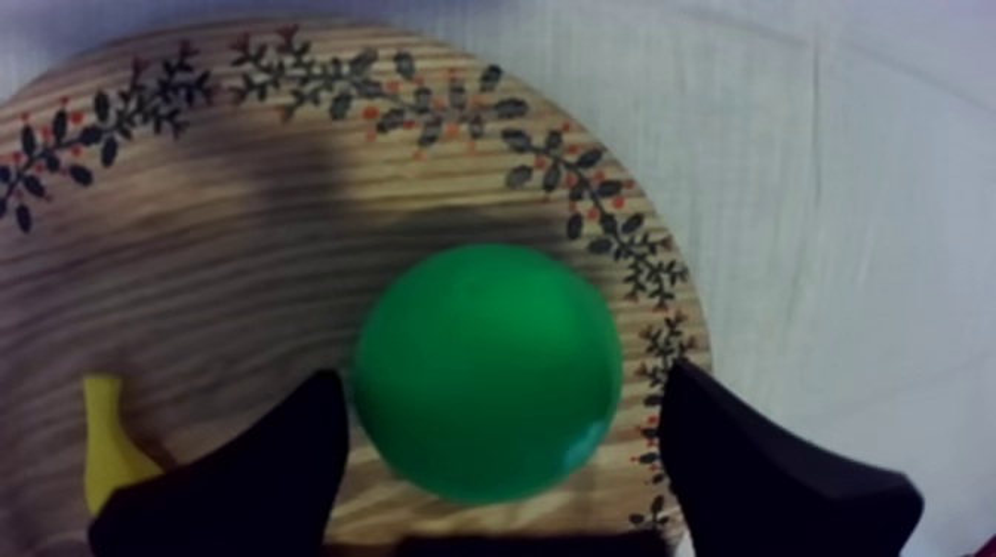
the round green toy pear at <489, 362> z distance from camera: 129 mm
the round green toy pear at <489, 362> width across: 67 mm
